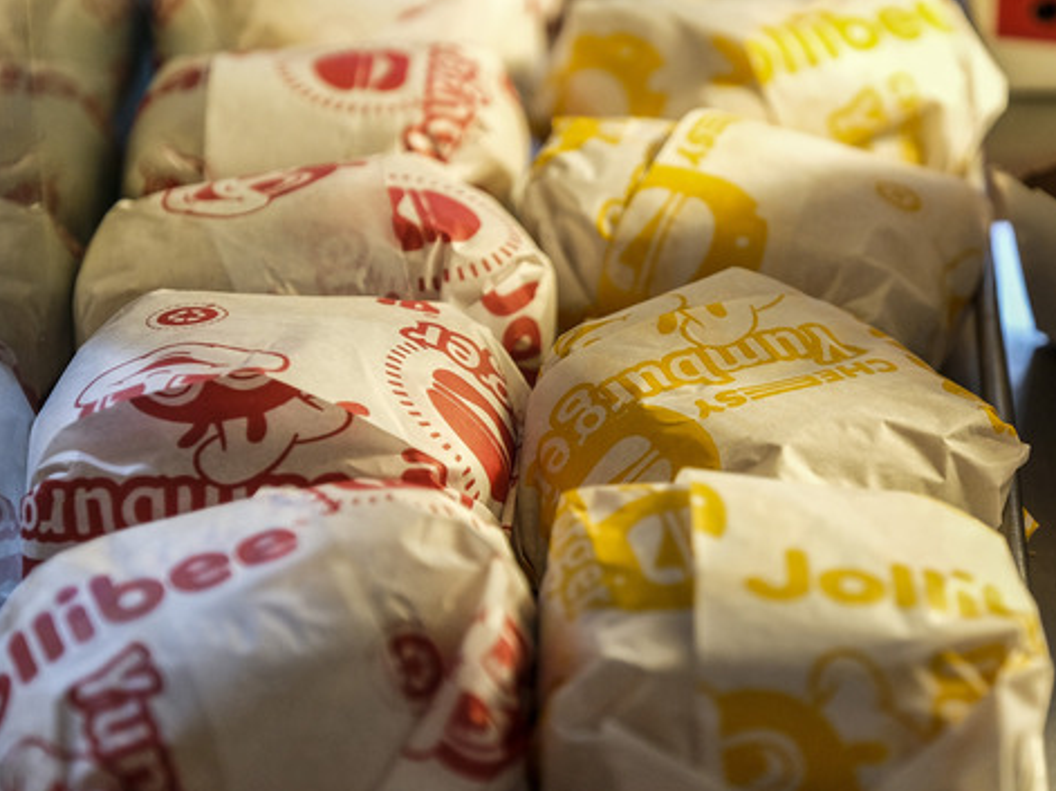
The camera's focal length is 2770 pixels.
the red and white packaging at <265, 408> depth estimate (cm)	55.0
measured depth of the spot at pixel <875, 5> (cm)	75.8
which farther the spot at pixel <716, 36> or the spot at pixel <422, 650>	spot at pixel <716, 36>
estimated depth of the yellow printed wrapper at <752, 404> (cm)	56.6
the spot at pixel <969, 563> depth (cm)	50.7
